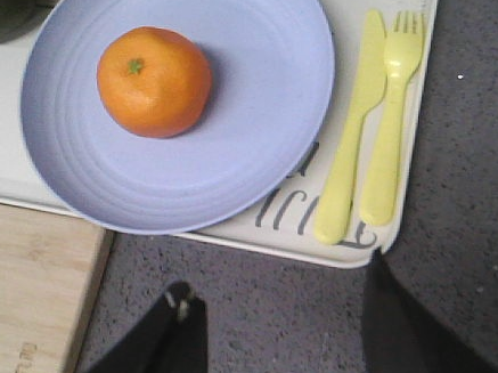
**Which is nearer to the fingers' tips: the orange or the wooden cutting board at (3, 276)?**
the orange

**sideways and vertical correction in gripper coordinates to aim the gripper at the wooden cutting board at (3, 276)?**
left: 0.184 m / down: 0.133 m

